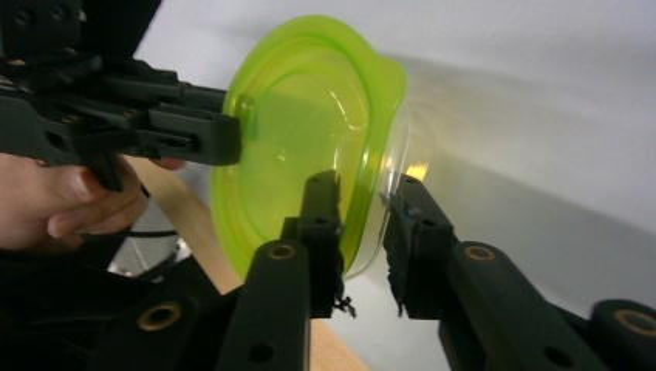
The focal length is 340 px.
Question: distance between the spot at (416, 101) and the spot at (443, 200) in centimeters? Just the number.
Answer: 5.5

Question: Which one is less deep in the scene, the spot at (655, 105) or the spot at (39, 194)?
Answer: spot at (655, 105)

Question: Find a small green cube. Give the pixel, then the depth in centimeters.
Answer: small green cube not visible

Question: distance camera the bowl at (302, 116)
(in centimeters) Just the number.
Answer: 13.7

